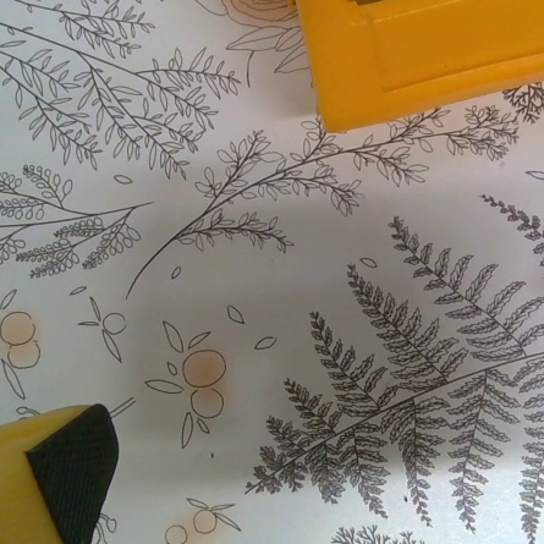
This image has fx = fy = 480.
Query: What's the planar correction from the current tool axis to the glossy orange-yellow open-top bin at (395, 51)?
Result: Right 1.2 centimetres, up 6.5 centimetres
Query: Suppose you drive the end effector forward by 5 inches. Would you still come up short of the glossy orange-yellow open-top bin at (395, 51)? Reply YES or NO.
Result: NO
